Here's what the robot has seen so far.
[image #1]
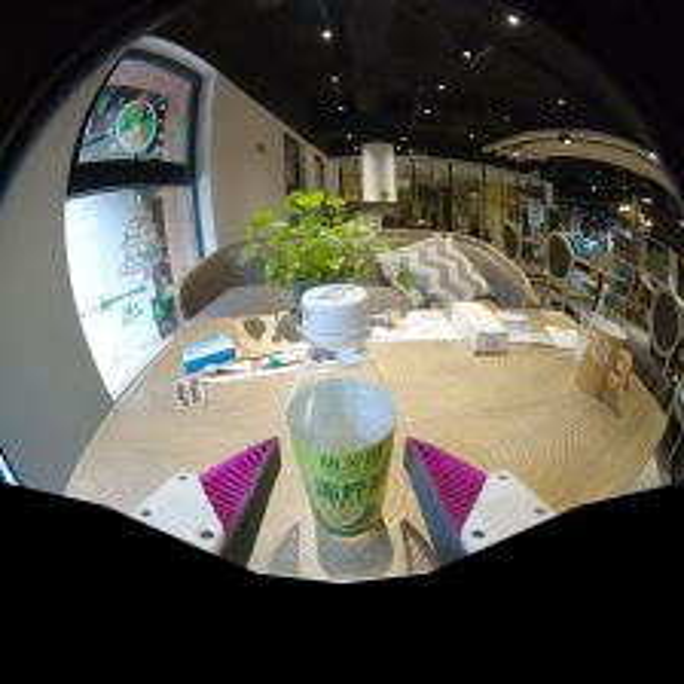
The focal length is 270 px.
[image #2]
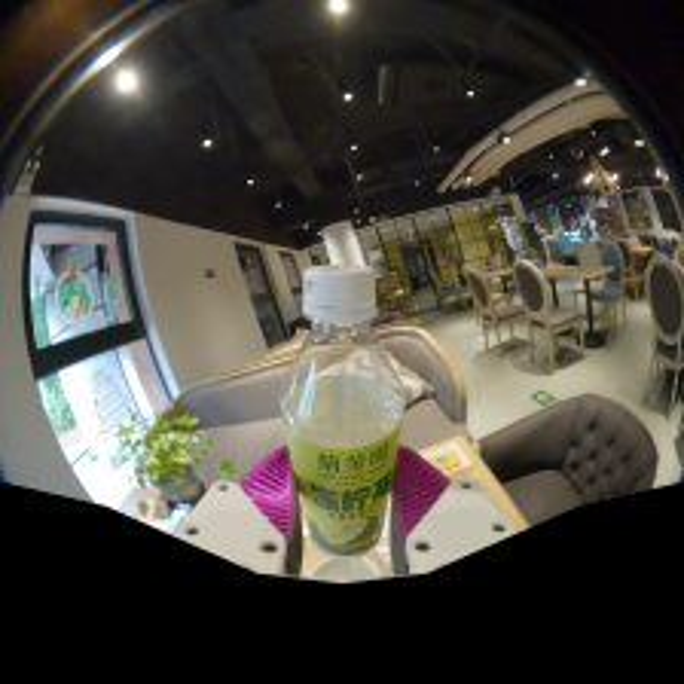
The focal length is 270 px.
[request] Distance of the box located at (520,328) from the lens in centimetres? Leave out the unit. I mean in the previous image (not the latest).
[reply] 54.4
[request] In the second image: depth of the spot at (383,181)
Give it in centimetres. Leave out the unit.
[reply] 437.3
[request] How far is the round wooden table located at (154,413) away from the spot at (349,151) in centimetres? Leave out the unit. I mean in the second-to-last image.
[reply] 631.7
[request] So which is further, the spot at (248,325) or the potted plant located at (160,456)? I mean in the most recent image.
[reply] spot at (248,325)
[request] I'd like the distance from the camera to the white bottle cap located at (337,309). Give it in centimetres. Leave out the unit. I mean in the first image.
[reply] 10.9
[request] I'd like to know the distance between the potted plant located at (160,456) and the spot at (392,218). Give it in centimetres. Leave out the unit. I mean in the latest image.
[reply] 601.6
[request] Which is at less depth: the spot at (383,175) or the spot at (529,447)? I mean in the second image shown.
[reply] spot at (529,447)
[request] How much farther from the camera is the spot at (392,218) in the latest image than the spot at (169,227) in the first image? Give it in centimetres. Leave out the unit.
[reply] 421.1
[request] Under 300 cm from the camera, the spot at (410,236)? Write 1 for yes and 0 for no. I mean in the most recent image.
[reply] 0
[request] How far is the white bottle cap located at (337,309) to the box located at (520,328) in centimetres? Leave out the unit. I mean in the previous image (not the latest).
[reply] 61.3
